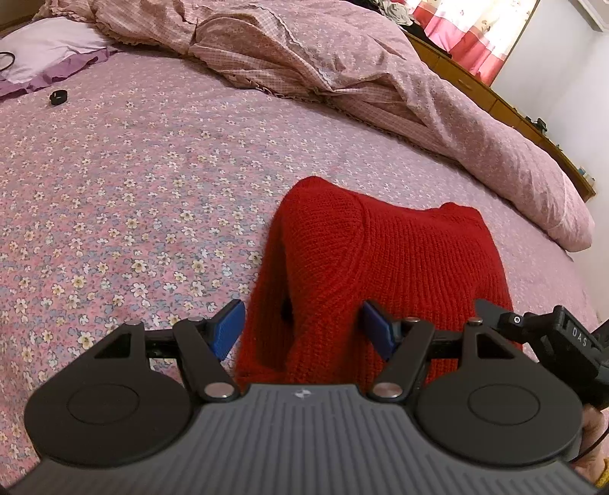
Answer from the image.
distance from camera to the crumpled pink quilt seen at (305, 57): 47.6 cm.
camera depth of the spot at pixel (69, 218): 17.8 cm.
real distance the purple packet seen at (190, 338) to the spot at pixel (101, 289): Not found.
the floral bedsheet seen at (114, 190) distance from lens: 21.6 cm.
